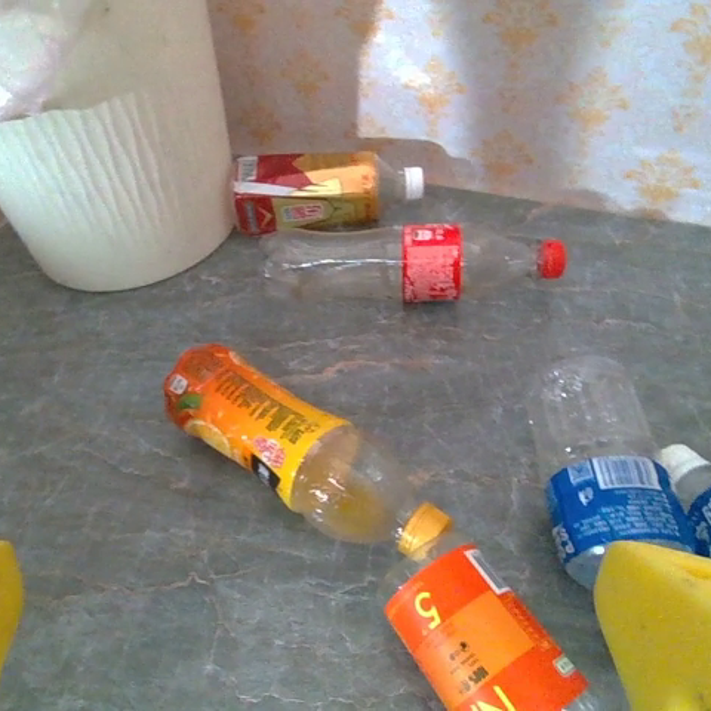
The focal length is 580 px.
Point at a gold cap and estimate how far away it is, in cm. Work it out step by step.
Location: (430, 522)
Edges: (400, 551), (440, 511)
Span in pixels = √((440 - 400)² + (551 - 511)²) = 57 px
True span ≈ 3.0 cm
Distance = focal length × true span / span in pixels = 580 × 3.0 / 57 = 30.5 cm
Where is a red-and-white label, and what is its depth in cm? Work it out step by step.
Location: (430, 245)
Edges: (432, 224), (432, 301)
Span in pixels = 301 - 224 = 77 px
True span ≈ 6.1 cm
Distance = focal length × true span / span in pixels = 580 × 6.1 / 77 = 45.9 cm
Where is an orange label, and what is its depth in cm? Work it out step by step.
Location: (473, 637)
Edges: (433, 687), (527, 610)
Span in pixels = √((527 - 433)² + (687 - 610)²) = 122 px
True span ≈ 5.5 cm
Distance = focal length × true span / span in pixels = 580 × 5.5 / 122 = 26.1 cm
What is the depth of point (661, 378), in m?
0.41
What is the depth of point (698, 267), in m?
0.48
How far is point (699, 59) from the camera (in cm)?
44.2
